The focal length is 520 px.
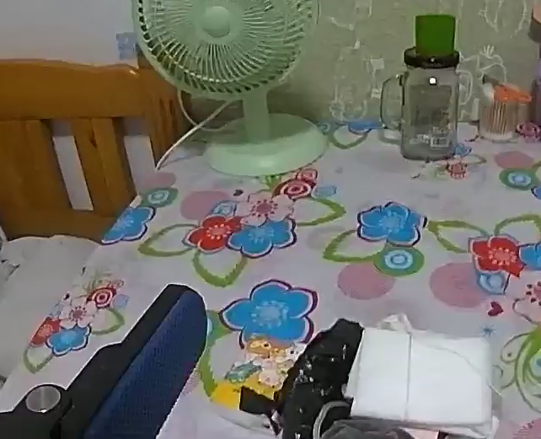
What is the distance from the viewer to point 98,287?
0.496 metres

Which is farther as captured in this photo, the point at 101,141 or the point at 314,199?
the point at 101,141

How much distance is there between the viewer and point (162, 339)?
99mm

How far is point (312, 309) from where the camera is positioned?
44.4 centimetres

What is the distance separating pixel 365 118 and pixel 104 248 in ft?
1.464

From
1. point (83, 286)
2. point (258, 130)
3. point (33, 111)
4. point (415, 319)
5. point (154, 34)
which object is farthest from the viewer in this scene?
point (33, 111)

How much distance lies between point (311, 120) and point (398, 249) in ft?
1.187

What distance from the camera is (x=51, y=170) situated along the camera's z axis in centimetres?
93.5

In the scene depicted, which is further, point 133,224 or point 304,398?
point 133,224

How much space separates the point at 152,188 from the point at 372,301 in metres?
0.340

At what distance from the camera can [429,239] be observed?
508 millimetres

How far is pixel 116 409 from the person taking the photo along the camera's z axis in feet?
0.267

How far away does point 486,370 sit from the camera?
29.6 cm

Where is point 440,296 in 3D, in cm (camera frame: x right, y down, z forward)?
(14.5, 6.9, 43.4)

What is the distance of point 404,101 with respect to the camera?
0.622 metres

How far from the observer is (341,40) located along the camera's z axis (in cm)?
72.9

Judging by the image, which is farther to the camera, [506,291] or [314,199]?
[314,199]

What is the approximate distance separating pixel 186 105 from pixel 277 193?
0.936 feet

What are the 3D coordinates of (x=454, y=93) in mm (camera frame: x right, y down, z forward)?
(230, -159, 612)

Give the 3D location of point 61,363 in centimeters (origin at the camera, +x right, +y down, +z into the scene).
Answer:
(-18.7, 12.6, 41.5)

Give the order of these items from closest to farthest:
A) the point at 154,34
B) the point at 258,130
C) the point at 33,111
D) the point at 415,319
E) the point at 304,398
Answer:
1. the point at 304,398
2. the point at 415,319
3. the point at 154,34
4. the point at 258,130
5. the point at 33,111

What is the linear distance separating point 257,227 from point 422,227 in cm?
17.6

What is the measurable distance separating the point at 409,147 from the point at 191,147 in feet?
1.024
